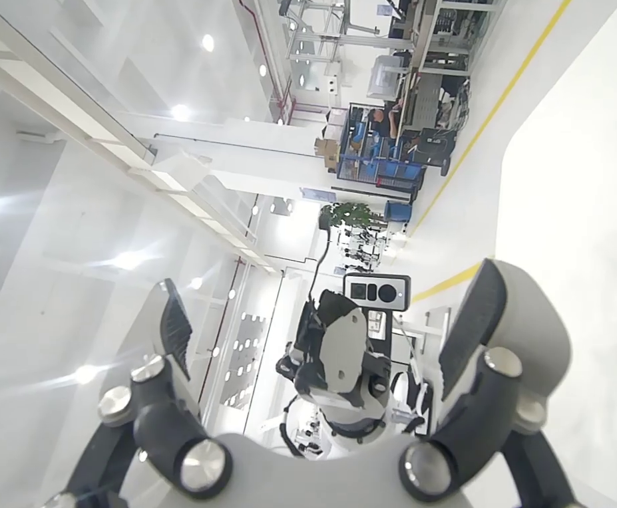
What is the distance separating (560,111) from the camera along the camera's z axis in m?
0.461

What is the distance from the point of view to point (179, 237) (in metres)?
6.046

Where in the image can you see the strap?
[321,257]

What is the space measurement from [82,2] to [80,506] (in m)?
5.498

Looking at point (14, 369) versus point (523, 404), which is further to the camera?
point (14, 369)

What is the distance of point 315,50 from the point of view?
623.4cm

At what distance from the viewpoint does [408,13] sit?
13.488ft

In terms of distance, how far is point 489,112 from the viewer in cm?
288.8

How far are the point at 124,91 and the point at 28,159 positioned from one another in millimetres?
1656

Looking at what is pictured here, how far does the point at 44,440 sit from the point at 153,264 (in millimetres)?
2788

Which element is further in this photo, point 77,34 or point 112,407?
point 77,34

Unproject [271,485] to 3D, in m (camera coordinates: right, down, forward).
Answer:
(-0.008, 0.051, 0.065)

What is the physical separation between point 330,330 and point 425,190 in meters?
5.166

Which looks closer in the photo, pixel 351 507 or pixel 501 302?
pixel 351 507

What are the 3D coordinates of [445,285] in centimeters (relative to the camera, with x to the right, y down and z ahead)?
(142.0, 32.9, 298.5)

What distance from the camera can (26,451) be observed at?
3947 millimetres

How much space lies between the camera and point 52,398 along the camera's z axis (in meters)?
4.152

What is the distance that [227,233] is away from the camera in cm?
676.9
